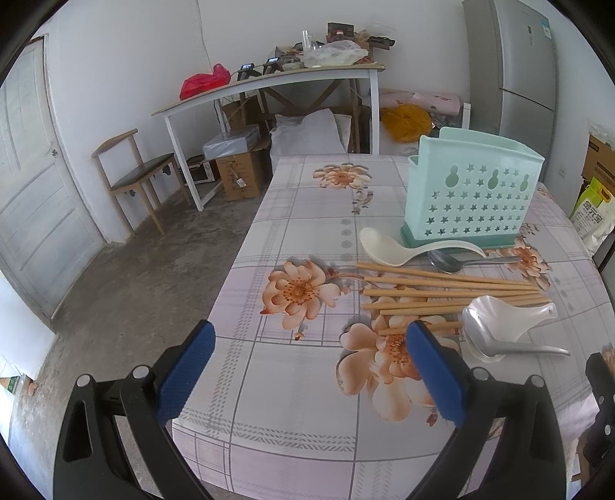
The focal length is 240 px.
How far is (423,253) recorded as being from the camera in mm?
269

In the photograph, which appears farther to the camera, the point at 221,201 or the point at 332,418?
the point at 221,201

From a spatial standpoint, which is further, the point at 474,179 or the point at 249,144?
the point at 249,144

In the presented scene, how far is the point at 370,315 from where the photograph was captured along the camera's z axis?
219mm

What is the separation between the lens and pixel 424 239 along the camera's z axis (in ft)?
0.832

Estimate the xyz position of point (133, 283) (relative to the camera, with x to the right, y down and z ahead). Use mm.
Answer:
(-922, 130, 1003)

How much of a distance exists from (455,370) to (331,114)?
1.597 m

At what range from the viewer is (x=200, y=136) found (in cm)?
188.6

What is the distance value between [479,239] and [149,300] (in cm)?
117.6

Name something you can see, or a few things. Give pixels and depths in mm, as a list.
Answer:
- chopsticks [442,285]: 226 mm
- white side table [305,75]: 745 mm
- chair [133,180]: 1056 mm

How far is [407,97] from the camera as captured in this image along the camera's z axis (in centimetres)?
140.7

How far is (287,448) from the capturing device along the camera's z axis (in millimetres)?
135

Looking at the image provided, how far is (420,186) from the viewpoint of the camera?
21.4 centimetres

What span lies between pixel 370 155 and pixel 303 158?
0.510ft

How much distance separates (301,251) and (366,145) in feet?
5.077

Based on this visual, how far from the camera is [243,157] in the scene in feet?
4.112

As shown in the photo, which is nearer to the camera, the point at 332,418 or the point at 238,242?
the point at 332,418

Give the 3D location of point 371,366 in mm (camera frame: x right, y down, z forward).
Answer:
(53, 90, 179)
